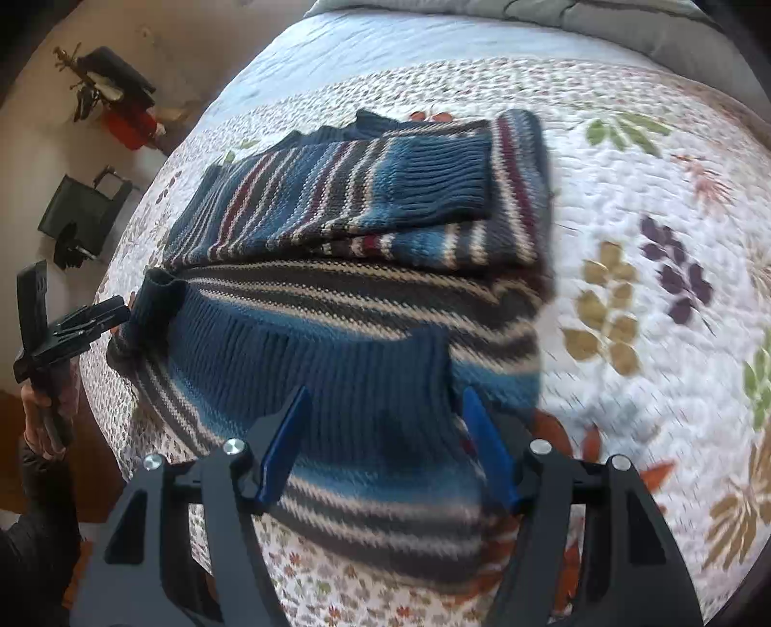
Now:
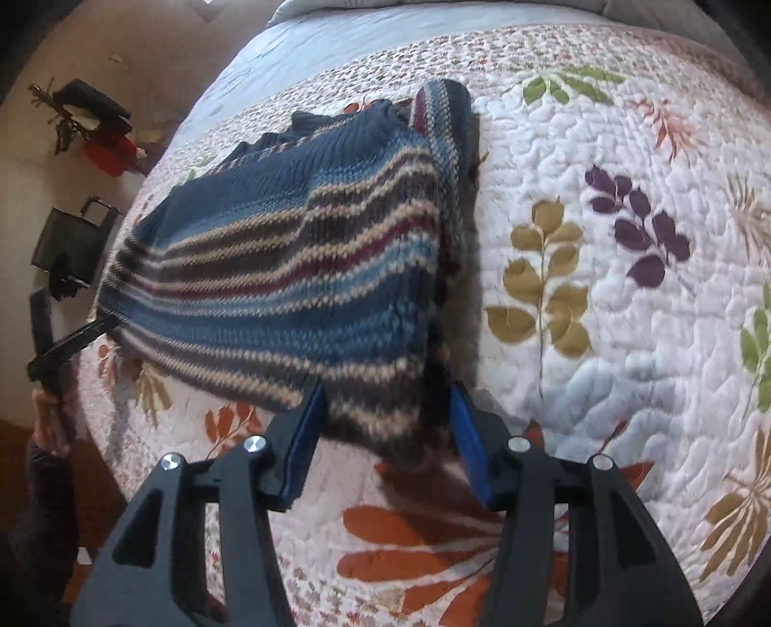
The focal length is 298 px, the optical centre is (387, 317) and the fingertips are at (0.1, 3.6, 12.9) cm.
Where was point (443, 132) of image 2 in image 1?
[530, 164]
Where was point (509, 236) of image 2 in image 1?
[580, 268]
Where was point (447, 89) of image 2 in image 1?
[530, 121]
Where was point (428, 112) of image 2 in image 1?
[515, 141]
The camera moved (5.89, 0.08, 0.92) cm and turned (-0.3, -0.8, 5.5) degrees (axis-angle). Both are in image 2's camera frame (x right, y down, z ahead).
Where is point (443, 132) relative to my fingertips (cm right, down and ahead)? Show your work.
In image 1: (530, 164)
Lens distortion: too large to triangulate
Depth ≈ 16.7 cm
Right of the camera ≈ 3.7 cm
Down from the camera ≈ -12.2 cm
From the fingertips = (right, down, depth) - fingertips = (3.7, -12.2, 16.7) - (0.1, 3.6, 12.9) = (3.6, -15.8, 3.8) cm
Is that point where the fingertips would close? no
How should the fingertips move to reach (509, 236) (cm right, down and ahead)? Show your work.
In image 1: (580, 268)
Lens distortion: too large to triangulate
Depth ≈ 15.9 cm
Right of the camera ≈ 7.1 cm
Down from the camera ≈ -4.8 cm
From the fingertips = (right, down, depth) - fingertips = (7.1, -4.8, 15.9) - (0.1, 3.6, 12.9) = (7.0, -8.4, 3.0) cm
Is that point where the fingertips would close? no
